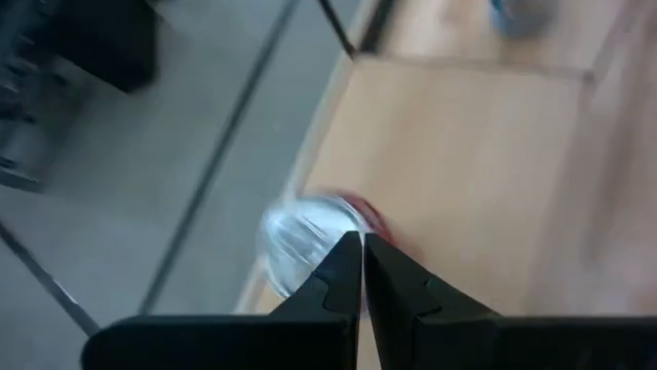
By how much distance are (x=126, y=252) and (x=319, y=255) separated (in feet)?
6.13

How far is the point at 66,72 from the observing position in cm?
249.2

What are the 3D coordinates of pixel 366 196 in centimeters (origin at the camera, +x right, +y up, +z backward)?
(3.0, -0.7, -28.0)

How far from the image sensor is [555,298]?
24.3cm

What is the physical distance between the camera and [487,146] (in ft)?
0.83

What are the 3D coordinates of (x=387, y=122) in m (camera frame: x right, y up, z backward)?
(0.049, 0.057, -0.292)

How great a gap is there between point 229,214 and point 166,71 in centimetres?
111.5

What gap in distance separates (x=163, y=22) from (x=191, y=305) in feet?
6.06

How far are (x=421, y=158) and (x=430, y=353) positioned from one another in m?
0.23

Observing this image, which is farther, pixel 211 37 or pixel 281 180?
pixel 211 37

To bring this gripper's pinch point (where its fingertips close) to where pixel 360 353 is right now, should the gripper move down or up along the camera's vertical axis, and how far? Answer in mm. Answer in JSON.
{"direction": "down", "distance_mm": 103}

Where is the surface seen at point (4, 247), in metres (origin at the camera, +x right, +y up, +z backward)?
(-2.144, -0.386, -2.163)

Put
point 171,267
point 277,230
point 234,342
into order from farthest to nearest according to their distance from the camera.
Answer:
point 171,267 → point 277,230 → point 234,342

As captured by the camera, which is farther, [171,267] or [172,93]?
[172,93]

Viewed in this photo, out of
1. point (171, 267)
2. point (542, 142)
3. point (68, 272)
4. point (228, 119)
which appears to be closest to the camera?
point (542, 142)

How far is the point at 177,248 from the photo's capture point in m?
1.54

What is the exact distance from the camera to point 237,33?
1.82 meters

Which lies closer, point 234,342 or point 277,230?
point 234,342

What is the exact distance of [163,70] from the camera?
2.01 meters

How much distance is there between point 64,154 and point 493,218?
2.73m

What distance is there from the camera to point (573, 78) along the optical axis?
24.0cm

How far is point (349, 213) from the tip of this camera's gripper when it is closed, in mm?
34

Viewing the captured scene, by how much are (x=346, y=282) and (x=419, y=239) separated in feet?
0.64

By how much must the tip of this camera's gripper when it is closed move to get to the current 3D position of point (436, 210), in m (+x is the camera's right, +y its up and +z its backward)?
(0.070, 0.002, -0.143)

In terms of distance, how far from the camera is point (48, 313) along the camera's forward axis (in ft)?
5.87

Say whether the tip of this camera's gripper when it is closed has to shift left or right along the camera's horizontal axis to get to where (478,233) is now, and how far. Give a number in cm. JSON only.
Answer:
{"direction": "right", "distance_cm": 9.5}

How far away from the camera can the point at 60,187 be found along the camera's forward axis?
82.52 inches
